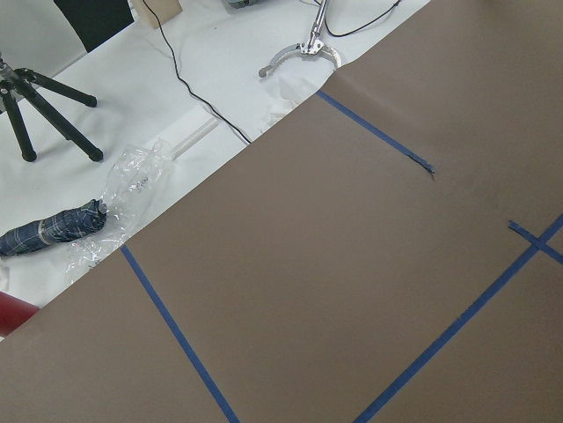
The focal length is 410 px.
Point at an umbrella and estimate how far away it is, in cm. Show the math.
Position in the image: (69, 225)
Edges: (48, 218), (57, 242)
Span in pixels = √((57 - 48)² + (242 - 218)²) = 26 px
True span ≈ 4.8 cm
Distance from the camera = focal length × true span / span in pixels = 410 × 4.8 / 26 = 75.7 cm
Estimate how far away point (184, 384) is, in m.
0.50
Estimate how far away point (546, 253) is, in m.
0.48
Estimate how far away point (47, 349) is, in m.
0.57
